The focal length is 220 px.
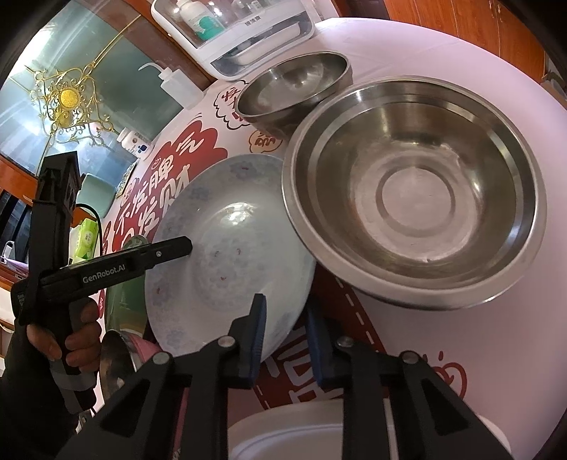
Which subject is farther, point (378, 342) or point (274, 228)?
point (274, 228)

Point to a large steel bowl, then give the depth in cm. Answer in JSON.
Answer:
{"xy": [414, 209], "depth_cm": 12.3}

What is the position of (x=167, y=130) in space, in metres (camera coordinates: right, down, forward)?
(-0.294, -0.286, 0.435)

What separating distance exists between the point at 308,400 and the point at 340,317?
60 mm

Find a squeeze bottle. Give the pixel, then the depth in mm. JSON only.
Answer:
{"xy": [177, 84], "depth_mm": 349}

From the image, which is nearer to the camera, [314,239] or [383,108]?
[314,239]

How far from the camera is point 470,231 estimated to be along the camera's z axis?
0.326 ft

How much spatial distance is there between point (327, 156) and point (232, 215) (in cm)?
9.8

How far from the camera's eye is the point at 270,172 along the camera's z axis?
16.0 centimetres

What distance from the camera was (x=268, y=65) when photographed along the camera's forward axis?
0.32 metres

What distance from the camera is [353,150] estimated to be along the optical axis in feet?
0.45

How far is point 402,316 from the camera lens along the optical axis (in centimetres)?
10.7

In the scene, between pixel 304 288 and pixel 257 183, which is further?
pixel 257 183

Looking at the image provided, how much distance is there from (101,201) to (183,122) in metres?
0.34

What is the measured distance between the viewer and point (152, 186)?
33.2cm

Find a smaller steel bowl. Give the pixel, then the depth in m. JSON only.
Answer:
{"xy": [293, 84], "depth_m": 0.172}

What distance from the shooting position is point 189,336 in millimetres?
151

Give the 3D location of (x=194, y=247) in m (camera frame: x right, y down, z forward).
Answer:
(-0.086, 0.003, 0.195)

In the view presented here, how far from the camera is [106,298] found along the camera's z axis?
0.839 feet

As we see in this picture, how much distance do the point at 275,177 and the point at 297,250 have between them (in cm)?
6.0

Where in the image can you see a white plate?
[319,439]
